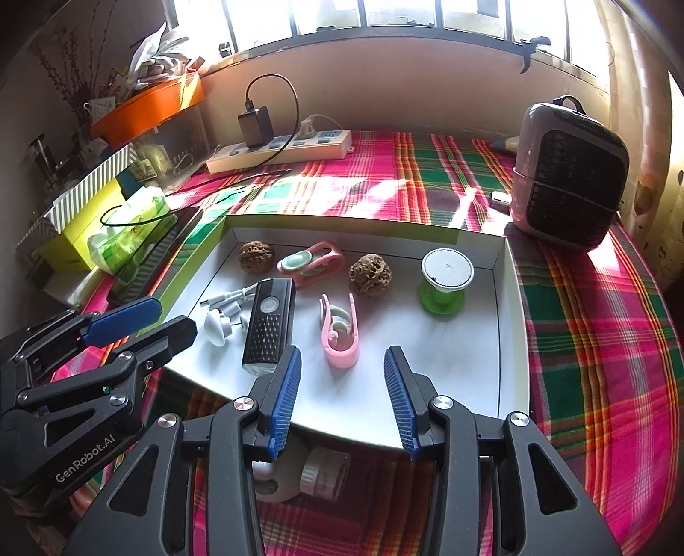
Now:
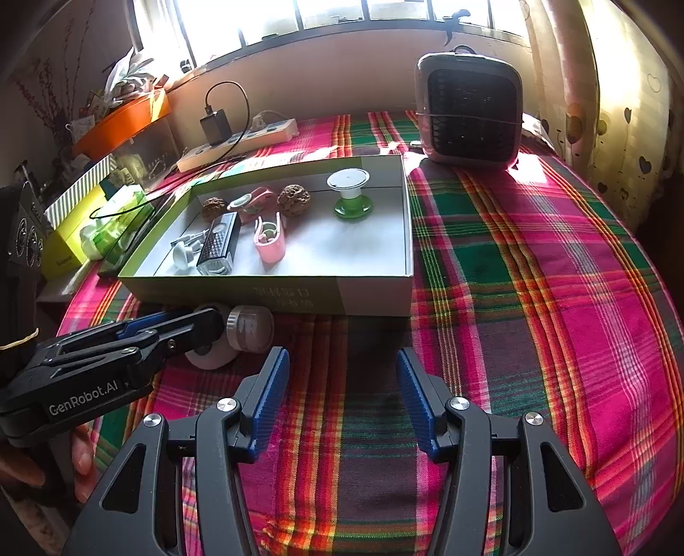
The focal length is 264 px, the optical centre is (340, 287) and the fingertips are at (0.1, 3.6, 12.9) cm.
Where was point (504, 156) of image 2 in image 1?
[593, 242]
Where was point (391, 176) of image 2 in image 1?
[485, 255]
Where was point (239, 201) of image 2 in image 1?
[294, 260]
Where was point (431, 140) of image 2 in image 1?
[527, 209]
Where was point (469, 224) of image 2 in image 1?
[558, 337]
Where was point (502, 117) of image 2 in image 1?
[603, 201]
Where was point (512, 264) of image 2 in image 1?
[588, 392]
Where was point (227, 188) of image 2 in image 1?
[274, 228]
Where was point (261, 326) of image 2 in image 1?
[341, 482]
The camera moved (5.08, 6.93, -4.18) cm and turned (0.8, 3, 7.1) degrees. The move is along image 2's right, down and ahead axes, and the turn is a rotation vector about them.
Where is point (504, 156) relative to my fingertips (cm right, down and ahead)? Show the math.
In image 1: (593, 242)
Lens distortion: too large to triangulate
Depth by eye ≈ 21.4 cm
Right of the camera ≈ 17.5 cm
Down from the camera ≈ -13.9 cm
From the fingertips = (right, down, depth) − fingertips = (17.5, -13.9, 21.4) − (0.1, 3.6, 12.9) = (17.4, -17.5, 8.5) cm
Is that point where the fingertips would close? no
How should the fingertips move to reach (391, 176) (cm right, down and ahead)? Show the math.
In image 1: (485, 255)
Lens distortion: too large to triangulate
Depth by eye ≈ 22.5 cm
Right of the camera ≈ 4.8 cm
Down from the camera ≈ -10.2 cm
From the fingertips = (right, down, depth) − fingertips = (4.8, -10.2, 22.5) − (0.1, 3.6, 12.9) = (4.7, -13.8, 9.6) cm
Is that point where the fingertips would close? no
